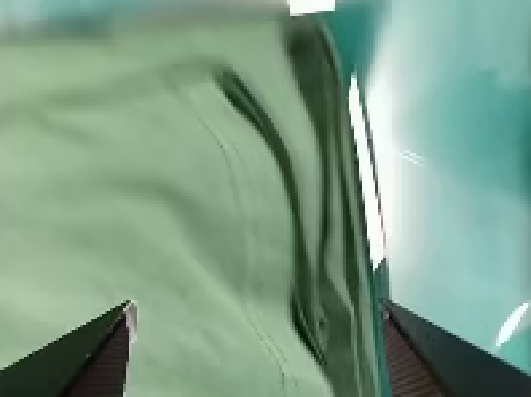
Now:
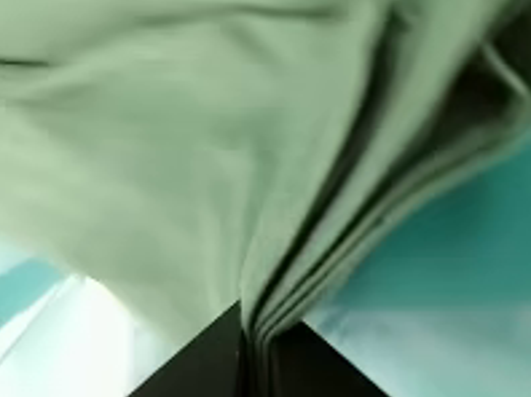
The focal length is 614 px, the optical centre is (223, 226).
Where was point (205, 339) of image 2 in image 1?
on the gripper
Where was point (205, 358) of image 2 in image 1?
on the gripper
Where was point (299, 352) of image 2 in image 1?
on the gripper
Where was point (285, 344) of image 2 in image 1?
on the gripper
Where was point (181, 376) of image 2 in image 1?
on the gripper
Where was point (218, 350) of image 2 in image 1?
on the gripper
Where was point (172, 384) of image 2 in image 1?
on the gripper
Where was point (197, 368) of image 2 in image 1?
on the gripper
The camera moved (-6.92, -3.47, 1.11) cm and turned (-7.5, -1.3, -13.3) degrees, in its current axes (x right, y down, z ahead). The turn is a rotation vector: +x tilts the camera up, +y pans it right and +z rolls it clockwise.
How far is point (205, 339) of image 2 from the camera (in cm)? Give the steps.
In image 1: it moves with the camera, so can't triangulate
Depth by eye ≈ 13.8 cm
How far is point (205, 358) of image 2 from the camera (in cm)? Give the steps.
In image 1: it moves with the camera, so can't triangulate
Depth by eye ≈ 12.7 cm
